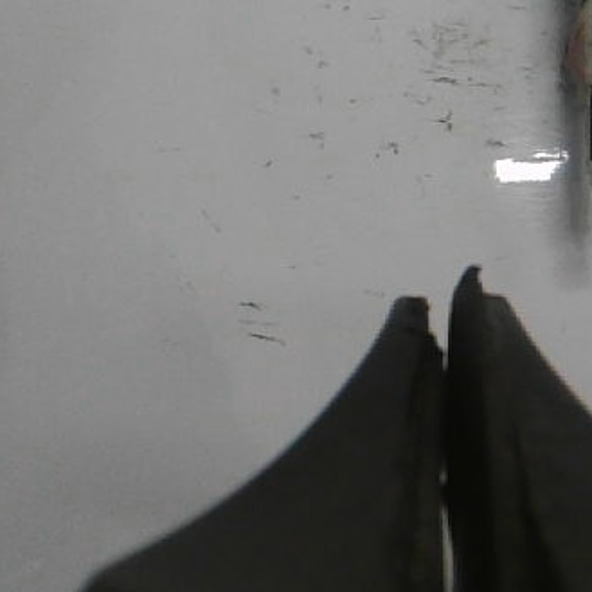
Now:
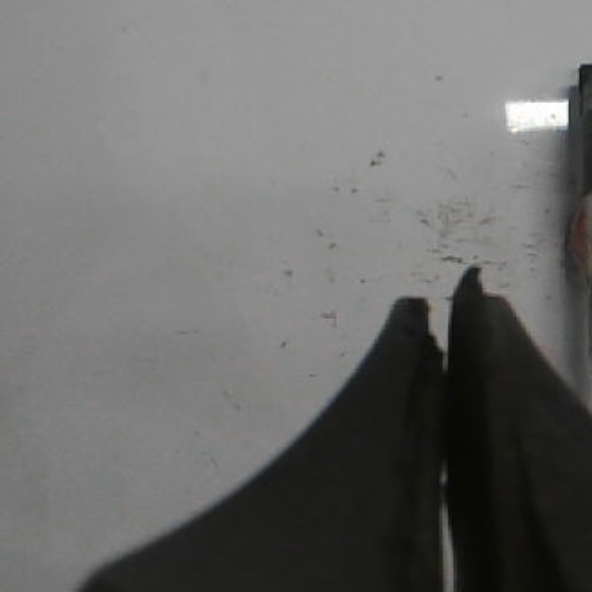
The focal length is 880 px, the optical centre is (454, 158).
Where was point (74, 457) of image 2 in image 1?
[42, 280]
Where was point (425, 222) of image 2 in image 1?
[419, 41]
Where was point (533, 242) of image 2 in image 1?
[530, 63]
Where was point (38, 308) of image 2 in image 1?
[12, 121]
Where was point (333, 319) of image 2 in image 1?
[321, 139]
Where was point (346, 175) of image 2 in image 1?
out of view
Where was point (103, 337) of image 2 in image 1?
[78, 153]
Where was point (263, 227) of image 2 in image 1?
[250, 43]
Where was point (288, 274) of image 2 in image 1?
[275, 91]
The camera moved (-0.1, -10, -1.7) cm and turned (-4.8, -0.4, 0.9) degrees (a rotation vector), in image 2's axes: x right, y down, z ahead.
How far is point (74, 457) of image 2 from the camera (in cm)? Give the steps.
Same point in image 1: (42, 280)
Lens distortion: small
With the camera's turn undone = (42, 280) rotated by (4.8, 0.4, -0.9) degrees = (54, 212)
Parallax in y = 212 - 457 = -245 px
Pixels from centre = 212 - 158 = 54 px
Depth = (focal length × move down - pixels from centre × move ahead) / parallax = (880 × (-10) - 54 × (-1.7)) / (-245) = (-8800 - (-91.8)) / (-245) = -8708.2 / (-245) = 35.5 cm
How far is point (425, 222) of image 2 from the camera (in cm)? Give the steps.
Same point in image 1: (419, 41)
Lens distortion: small
With the camera's turn undone = (419, 41) rotated by (4.8, 0.4, -0.9) degrees = (422, -34)
Parallax in y = -34 - 222 = -256 px
Pixels from centre = -34 - 158 = -192 px
Depth = (focal length × move down - pixels from centre × move ahead) / parallax = (880 × (-10) - (-192) × (-1.7)) / (-256) = (-8800 - 326.4) / (-256) = -9126.4 / (-256) = 35.6 cm
